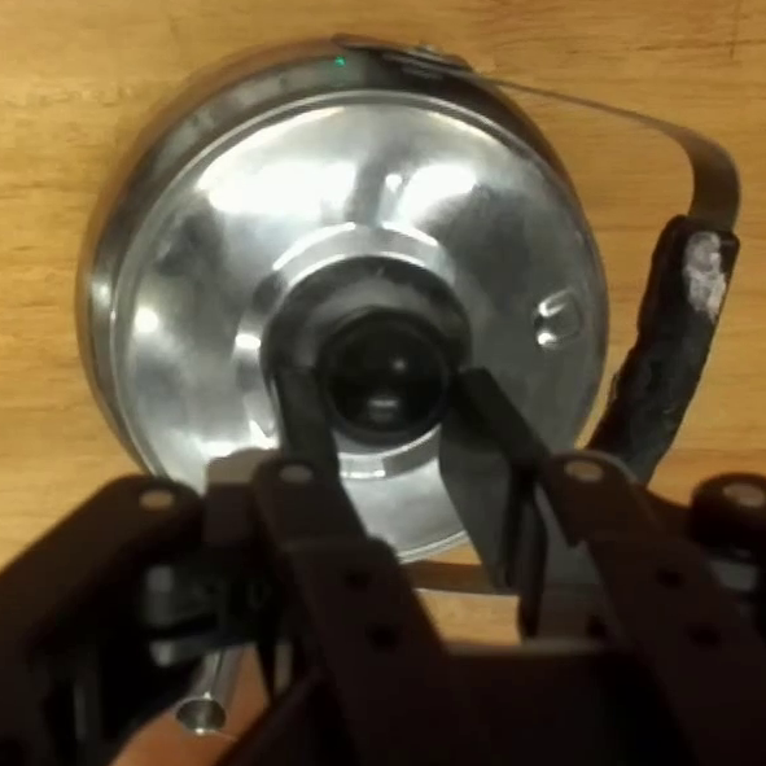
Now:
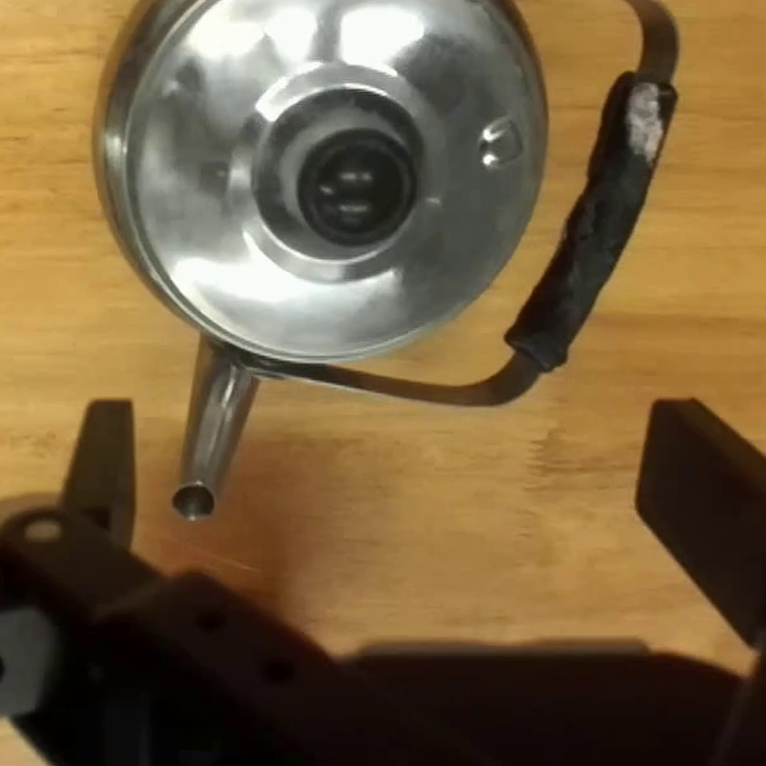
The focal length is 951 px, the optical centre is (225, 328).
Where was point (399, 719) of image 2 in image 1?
on the gripper
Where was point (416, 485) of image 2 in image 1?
hidden
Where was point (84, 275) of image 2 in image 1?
[53, 427]
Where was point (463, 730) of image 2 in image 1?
on the gripper
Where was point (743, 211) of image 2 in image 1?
out of view
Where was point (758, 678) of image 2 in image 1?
on the gripper
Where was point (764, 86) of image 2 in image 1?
out of view
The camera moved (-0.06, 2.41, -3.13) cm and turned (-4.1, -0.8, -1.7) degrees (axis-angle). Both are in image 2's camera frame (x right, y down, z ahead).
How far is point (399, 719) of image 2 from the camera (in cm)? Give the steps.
Same point in image 1: it moves with the camera, so can't triangulate
Depth ≈ 7.5 cm
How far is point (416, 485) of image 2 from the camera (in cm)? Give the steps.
Same point in image 1: hidden, so can't triangulate
Depth ≈ 33.8 cm
